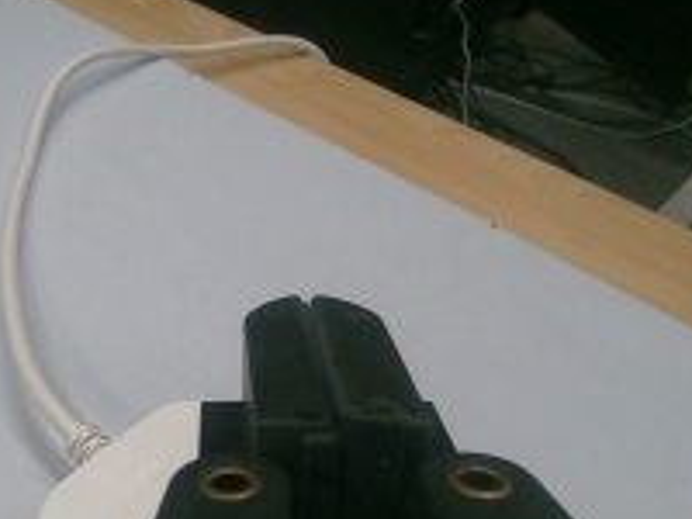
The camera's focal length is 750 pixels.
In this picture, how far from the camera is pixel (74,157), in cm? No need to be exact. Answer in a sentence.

The depth of pixel (74,157) is 37 centimeters.

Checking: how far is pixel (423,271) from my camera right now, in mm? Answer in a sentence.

From where the picture was taken, pixel (423,271) is about 343 millimeters away.

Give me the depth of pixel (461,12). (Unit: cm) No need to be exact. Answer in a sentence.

Relative to the camera, pixel (461,12) sits at a depth of 196 centimeters.

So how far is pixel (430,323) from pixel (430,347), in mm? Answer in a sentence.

Going straight from pixel (430,323) to pixel (430,347) covers 14 millimeters.

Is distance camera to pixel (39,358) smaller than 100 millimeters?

no

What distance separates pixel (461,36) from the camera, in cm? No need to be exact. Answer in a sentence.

The camera is separated from pixel (461,36) by 198 centimeters.

